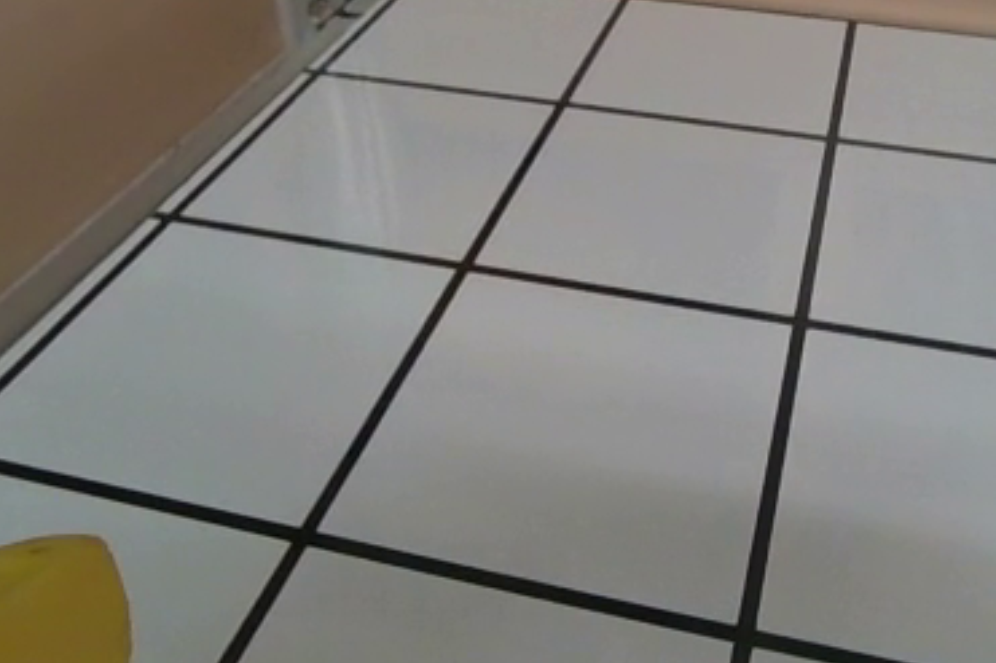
the dark grid at (x=742, y=637) approach depth from the fingertips	8.7cm
vertical error from the gripper axis to the dark grid at (x=742, y=637), wrist view	down: 10.4cm
lateral move to align with the dark grid at (x=742, y=637)	right: 2.0cm
